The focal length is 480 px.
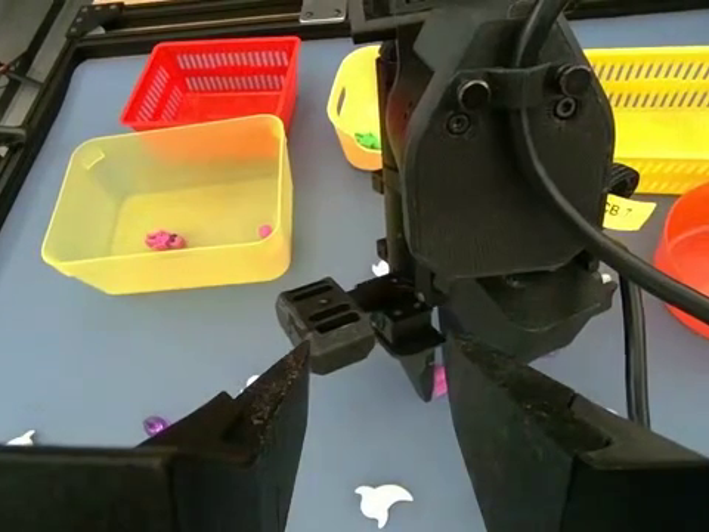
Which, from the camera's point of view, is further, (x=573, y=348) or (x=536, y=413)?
(x=573, y=348)

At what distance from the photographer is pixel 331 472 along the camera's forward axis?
0.310 meters

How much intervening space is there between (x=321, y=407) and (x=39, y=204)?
353 mm

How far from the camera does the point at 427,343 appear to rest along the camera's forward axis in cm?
24.9

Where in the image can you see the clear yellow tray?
[179, 207]

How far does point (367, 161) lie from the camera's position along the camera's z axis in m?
0.412

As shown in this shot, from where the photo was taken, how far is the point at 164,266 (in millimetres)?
350

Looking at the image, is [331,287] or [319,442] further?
[319,442]

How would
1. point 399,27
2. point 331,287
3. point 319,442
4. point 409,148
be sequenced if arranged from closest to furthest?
point 409,148
point 399,27
point 331,287
point 319,442

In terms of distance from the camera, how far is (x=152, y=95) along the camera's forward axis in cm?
45.8

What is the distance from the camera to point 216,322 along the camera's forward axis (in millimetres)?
371

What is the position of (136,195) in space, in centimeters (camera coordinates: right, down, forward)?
(-20.8, -6.7, 44.2)

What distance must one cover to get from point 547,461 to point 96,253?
414mm

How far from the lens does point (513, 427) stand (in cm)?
7.5

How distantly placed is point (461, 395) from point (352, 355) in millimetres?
133

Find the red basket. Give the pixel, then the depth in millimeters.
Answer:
[210, 82], 492 millimeters

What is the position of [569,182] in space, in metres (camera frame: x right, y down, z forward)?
(0.061, -0.024, 0.140)

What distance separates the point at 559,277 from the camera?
19.7 cm

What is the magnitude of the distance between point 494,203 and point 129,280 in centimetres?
31.4
